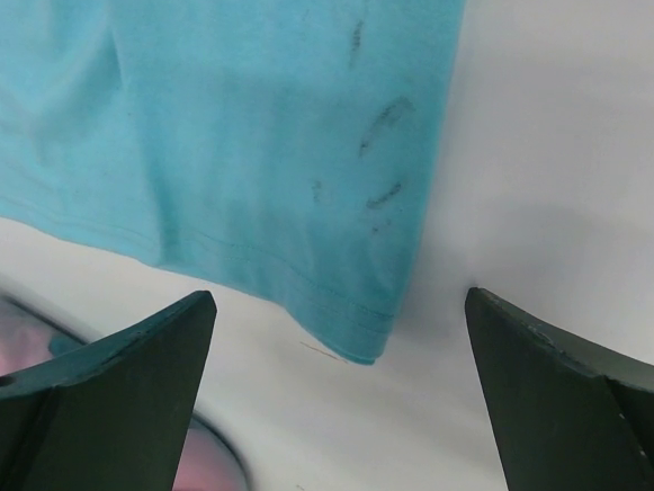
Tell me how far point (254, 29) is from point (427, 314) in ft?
0.383

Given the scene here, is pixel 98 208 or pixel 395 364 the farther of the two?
pixel 98 208

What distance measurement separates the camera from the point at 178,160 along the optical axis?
19.3cm

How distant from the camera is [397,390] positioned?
0.649 ft

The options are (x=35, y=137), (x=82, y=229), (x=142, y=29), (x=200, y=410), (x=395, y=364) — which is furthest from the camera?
(x=200, y=410)

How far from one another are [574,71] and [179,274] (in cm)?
20.0

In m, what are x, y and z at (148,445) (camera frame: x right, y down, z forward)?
(-0.041, 0.046, 0.103)

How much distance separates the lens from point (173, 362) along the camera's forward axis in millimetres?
117

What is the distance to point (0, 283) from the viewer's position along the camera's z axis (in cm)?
37.4

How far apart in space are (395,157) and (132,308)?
0.215 meters

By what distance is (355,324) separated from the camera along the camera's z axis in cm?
18.8

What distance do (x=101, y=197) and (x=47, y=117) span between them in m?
0.046

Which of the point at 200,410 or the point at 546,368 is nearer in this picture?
the point at 546,368

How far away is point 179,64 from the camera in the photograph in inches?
6.56

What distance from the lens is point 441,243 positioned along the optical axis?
0.150 meters

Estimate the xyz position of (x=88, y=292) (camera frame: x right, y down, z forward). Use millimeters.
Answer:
(-162, 31, 303)

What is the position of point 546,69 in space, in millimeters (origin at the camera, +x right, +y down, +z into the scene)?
(56, -45, 110)

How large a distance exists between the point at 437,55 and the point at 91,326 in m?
0.312

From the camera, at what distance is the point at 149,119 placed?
7.49 inches

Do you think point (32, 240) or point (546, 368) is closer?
point (546, 368)

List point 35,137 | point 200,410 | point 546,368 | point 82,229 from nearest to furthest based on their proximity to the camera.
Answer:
1. point 546,368
2. point 35,137
3. point 82,229
4. point 200,410

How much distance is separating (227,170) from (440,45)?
0.322 ft

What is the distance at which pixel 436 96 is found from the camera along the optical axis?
123mm
